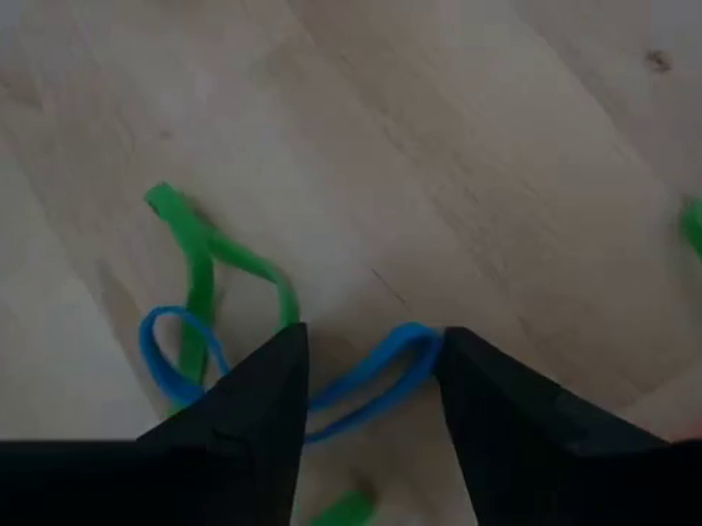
How far away from the viewer does the point at [459, 281] sit?
[A] 108 millimetres
[B] 232 millimetres
Answer: A
please estimate depth for the point at [13, 342]
[A] 244 millimetres
[B] 121 millimetres
Answer: B
Work out how far the point at [228, 193] is from the camera's viewpoint.
[A] 218 millimetres
[B] 116 millimetres
Answer: B
What depth would a depth sensor at the camera report for the point at [635, 281]?
[A] 104 millimetres
[B] 26 millimetres
[C] 13 millimetres
[D] 52 millimetres
Answer: A
Guess how far the point at [94, 88] is from the lens.
[A] 50 millimetres
[B] 123 millimetres
[C] 79 millimetres
[D] 32 millimetres
Answer: B
Distance of the point at [459, 281] relative to the point at [601, 364]?
[A] 34 millimetres
[B] 18 millimetres
[C] 64 millimetres
[D] 10 millimetres
Answer: A
Need depth of the point at [601, 364] from the camera.
[A] 162 millimetres
[B] 104 millimetres
[C] 252 millimetres
[D] 66 millimetres
Answer: B
how far is the point at [635, 281] from the point at [94, 88] in real life
[A] 140 millimetres
[B] 219 millimetres
[C] 89 millimetres
Answer: A
